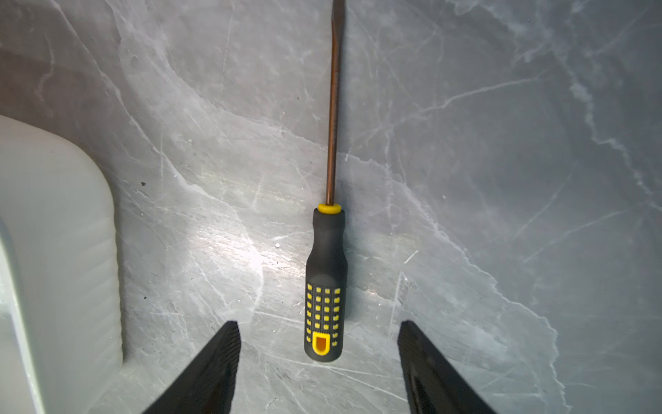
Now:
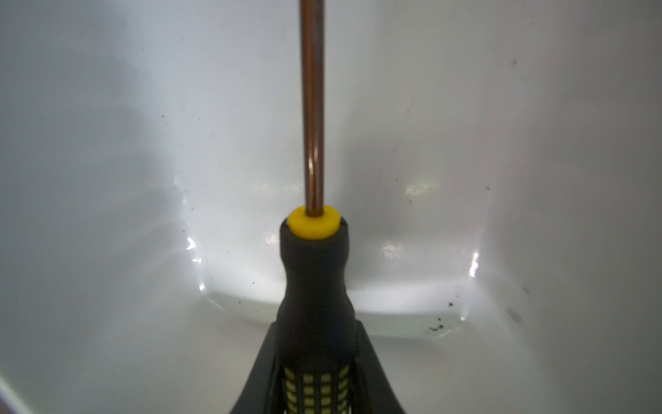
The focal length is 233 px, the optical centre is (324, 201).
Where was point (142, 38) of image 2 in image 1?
out of view
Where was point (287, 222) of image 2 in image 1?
moved
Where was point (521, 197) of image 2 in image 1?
[116, 317]
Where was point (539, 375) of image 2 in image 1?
[91, 391]
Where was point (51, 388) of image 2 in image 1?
out of view
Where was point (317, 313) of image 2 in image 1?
moved
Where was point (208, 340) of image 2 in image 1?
out of view
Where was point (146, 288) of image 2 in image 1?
out of view
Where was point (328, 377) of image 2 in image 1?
on the gripper
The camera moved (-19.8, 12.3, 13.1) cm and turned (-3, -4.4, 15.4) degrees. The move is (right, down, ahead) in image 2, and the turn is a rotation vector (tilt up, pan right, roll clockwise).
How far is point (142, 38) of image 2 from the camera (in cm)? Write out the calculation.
Same point in image 1: out of view, so can't triangulate
Depth ≈ 8.1 cm
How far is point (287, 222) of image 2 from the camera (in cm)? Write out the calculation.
Same point in image 1: it moved, so can't triangulate
Depth ≈ 6.4 cm
